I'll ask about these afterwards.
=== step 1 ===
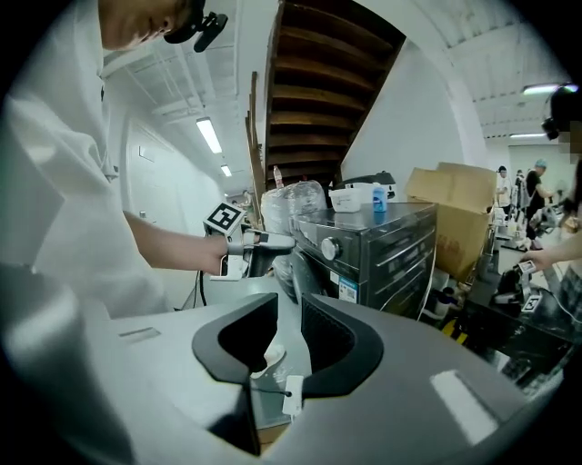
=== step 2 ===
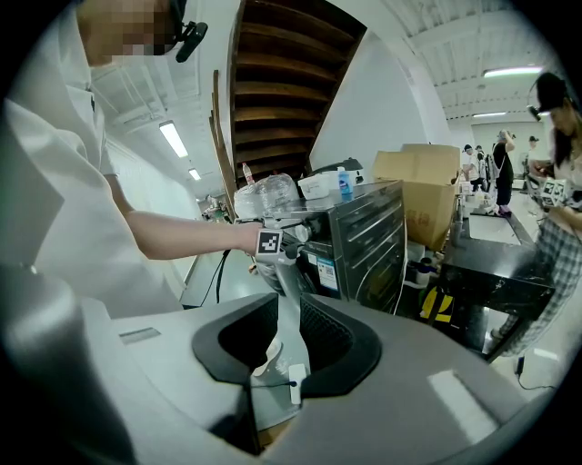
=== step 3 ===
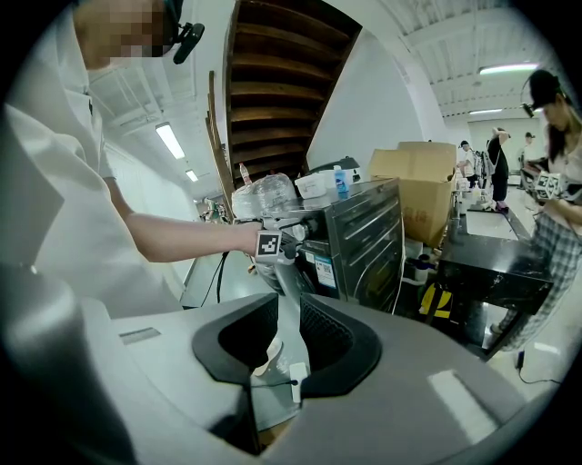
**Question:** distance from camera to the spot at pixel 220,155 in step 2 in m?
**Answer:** 1.70 m

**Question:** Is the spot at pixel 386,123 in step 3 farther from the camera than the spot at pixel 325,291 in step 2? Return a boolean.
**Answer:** true

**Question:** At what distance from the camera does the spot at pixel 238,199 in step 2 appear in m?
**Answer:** 1.27 m

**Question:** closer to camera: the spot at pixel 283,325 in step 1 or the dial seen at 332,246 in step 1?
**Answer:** the dial seen at 332,246 in step 1

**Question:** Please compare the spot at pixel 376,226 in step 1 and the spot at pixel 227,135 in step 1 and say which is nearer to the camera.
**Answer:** the spot at pixel 376,226 in step 1

